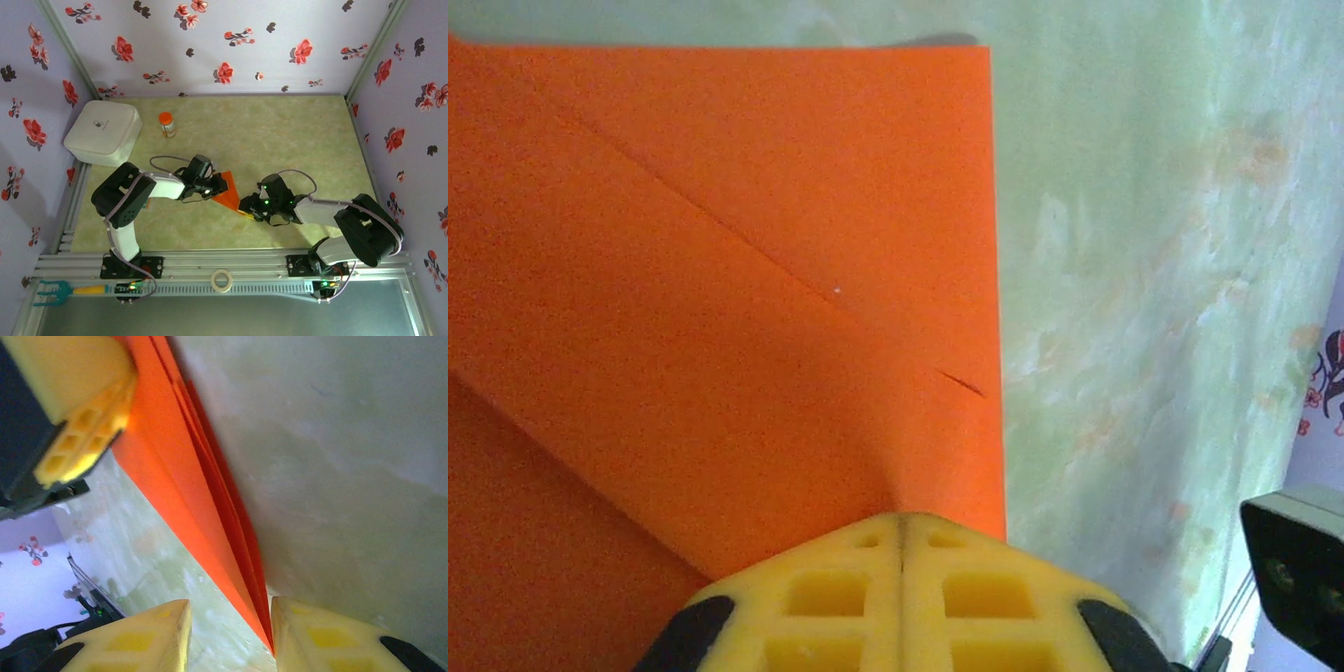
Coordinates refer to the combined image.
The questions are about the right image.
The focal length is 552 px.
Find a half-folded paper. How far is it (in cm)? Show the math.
Position in the image: (729, 280)
Edge pixels: (726, 50), (726, 574)
Span in the image = 574 - 50 = 524 px
Physical span ≈ 6.2 cm
Depth = focal length * physical span / span in the image = 552 * 6.2 / 524 = 6.5 cm
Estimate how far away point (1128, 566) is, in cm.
20.6
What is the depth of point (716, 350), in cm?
6.3
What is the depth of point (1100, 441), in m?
0.156
